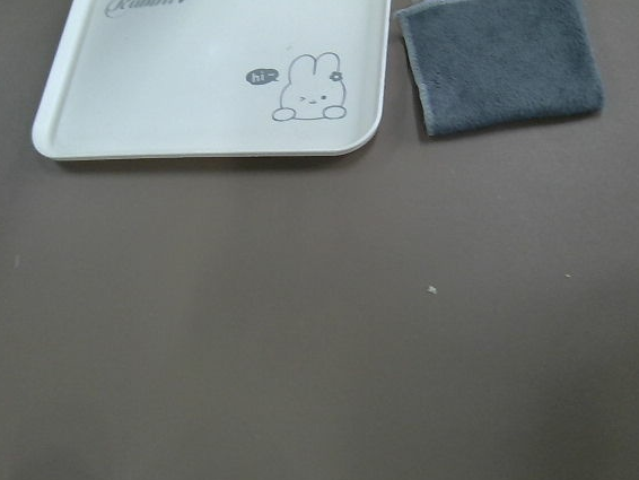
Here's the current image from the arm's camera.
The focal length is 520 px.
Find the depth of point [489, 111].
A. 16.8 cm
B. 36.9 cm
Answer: B
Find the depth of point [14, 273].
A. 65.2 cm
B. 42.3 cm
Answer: B
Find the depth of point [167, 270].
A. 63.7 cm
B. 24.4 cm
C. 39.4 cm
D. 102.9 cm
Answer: C
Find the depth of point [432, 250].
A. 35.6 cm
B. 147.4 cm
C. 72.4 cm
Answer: A
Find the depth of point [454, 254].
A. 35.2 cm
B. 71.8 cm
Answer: A
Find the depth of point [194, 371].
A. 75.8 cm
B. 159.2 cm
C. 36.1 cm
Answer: C
